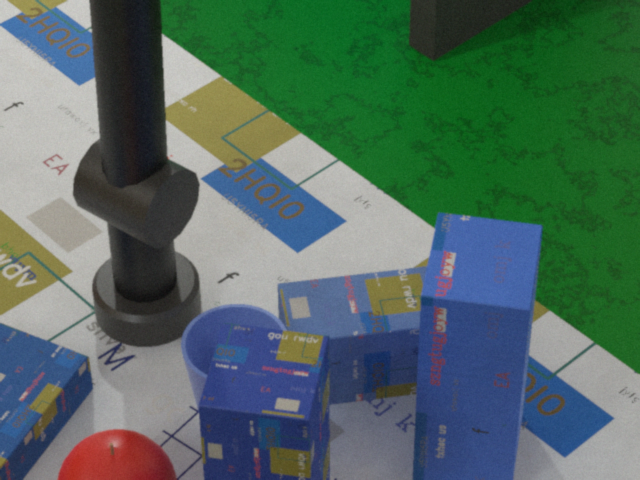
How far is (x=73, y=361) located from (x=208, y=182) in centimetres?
25.5

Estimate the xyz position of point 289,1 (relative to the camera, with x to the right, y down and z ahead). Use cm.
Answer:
(-4.6, -36.1, 283.6)

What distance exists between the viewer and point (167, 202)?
1.358 m

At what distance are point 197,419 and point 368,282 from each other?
0.534 feet

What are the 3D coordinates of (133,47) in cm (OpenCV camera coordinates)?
(-12.6, -13.0, 126.6)

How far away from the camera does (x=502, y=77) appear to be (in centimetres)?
270.4

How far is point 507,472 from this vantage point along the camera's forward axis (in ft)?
4.328

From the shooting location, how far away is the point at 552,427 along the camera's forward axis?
1387mm

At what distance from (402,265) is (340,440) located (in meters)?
0.189

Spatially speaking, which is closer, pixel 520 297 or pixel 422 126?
pixel 520 297

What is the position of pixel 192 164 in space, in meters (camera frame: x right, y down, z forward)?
(-0.109, -0.064, 1.597)

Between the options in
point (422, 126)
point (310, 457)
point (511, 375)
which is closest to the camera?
point (310, 457)

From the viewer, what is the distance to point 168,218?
136.9 cm

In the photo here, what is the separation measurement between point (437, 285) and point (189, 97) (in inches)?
19.92

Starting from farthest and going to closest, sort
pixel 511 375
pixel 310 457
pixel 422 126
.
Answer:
1. pixel 422 126
2. pixel 511 375
3. pixel 310 457

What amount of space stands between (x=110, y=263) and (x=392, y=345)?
0.243 meters

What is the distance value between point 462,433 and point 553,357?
6.49 inches

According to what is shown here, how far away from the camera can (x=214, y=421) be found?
1.147 meters

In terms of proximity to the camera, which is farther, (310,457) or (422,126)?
(422,126)

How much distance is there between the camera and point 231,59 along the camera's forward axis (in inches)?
107.74

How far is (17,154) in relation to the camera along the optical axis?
160.7cm

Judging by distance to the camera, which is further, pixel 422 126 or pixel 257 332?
pixel 422 126

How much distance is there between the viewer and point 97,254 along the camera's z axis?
151.9cm
